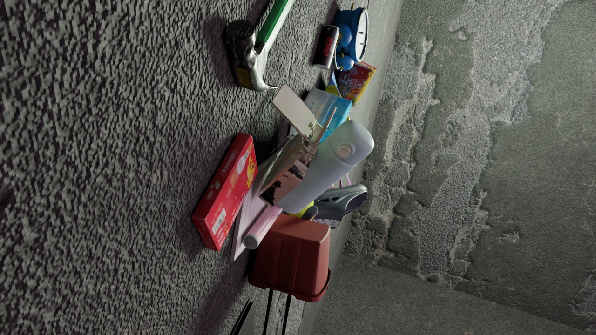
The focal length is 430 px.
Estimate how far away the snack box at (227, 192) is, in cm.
55.3
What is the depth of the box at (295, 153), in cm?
65.6
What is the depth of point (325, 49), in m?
0.831
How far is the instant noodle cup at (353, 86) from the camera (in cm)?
111.4
